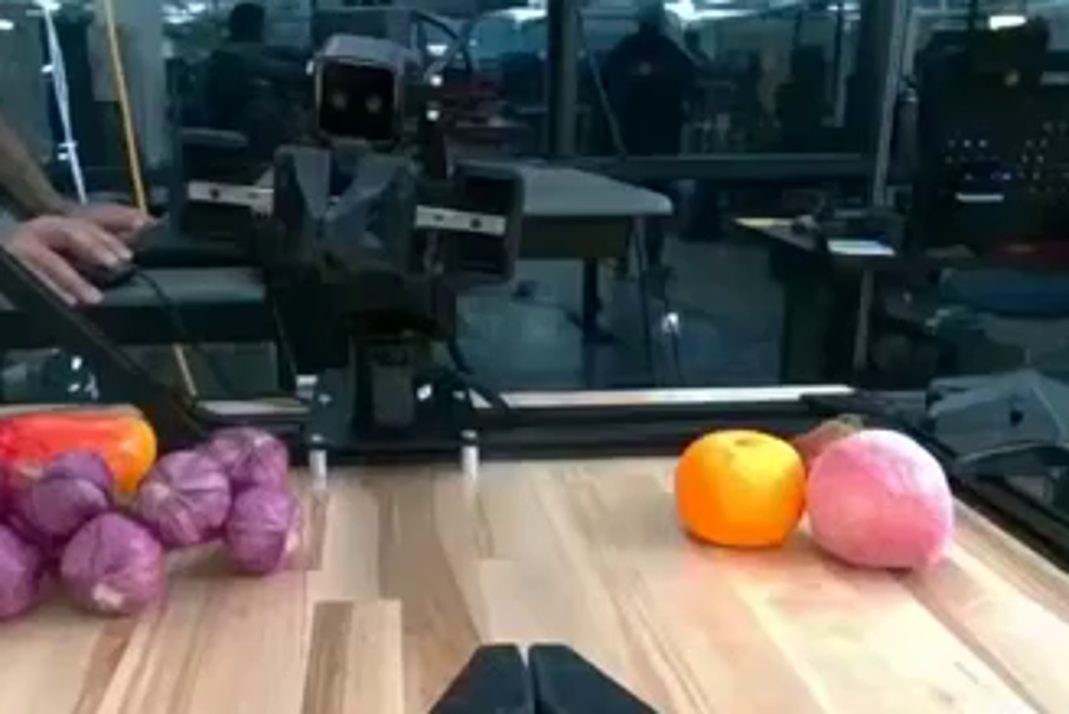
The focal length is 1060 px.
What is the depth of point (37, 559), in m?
0.534
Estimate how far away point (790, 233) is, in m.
2.672
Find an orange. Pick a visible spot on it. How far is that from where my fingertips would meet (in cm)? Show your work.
Where the fingertips would meet: at (539, 686), depth ≈ 10.9 cm
Orange: at (738, 467), depth ≈ 60.3 cm
Forward = object depth - fingertip depth = 60.3 - 10.9 = 49.4 cm
Right of the fingertips ≈ 16.2 cm
Down from the fingertips ≈ -4.1 cm
Distance = √(forward² + right² + down²) = √(49.4² + 16.2² + (-4.1)²) = 52.1 cm
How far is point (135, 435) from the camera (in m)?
0.673
